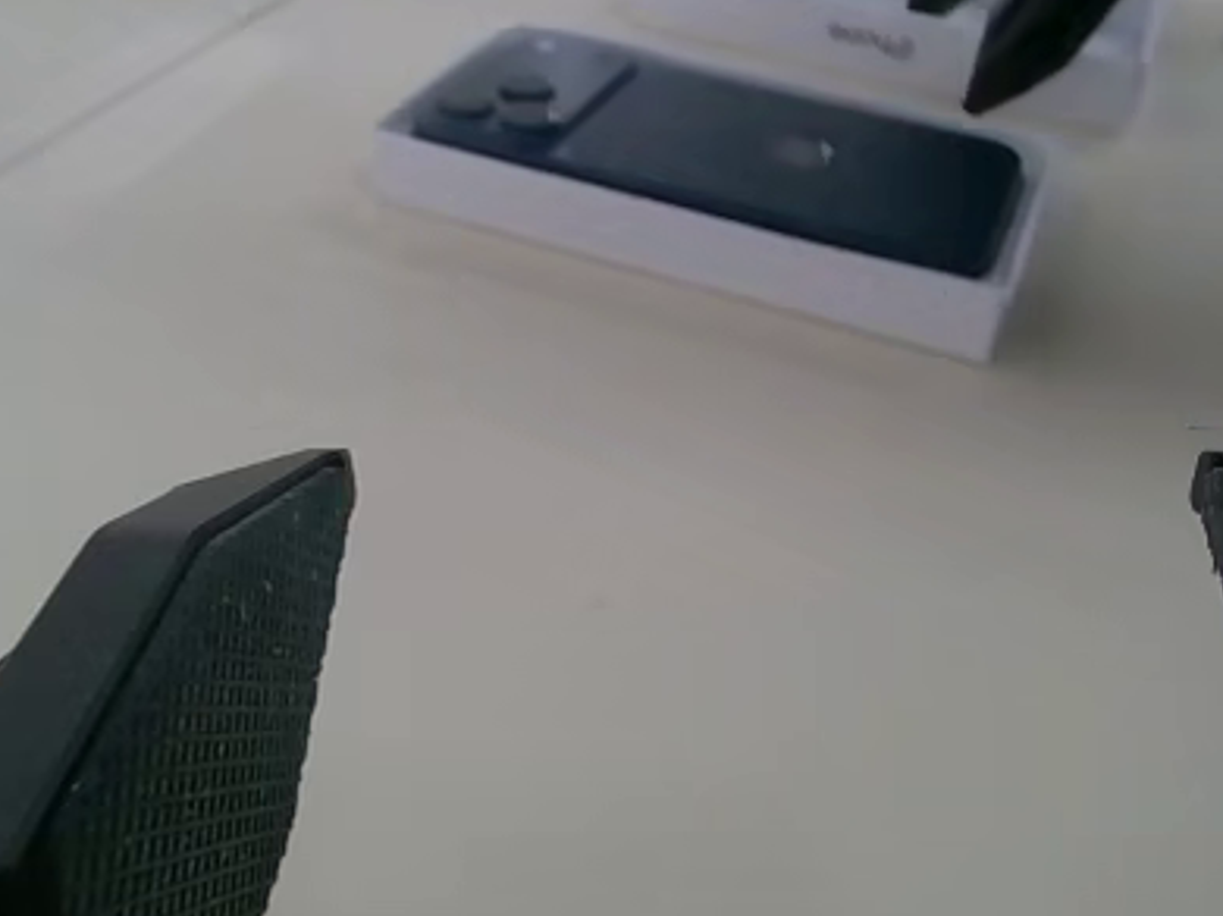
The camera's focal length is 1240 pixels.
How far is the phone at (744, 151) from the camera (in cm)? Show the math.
Actual size ≈ 16.1 cm
Opposite edges: (447, 76), (1012, 219)
Size in the image = √((1012 - 447)² + (219 - 76)²) = 583 px
Depth = focal length · actual size / size in the image = 1240 · 16.1 / 583 = 34.2 cm
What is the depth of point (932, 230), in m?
0.306
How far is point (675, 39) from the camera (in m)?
0.436
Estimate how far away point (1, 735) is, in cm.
6.1
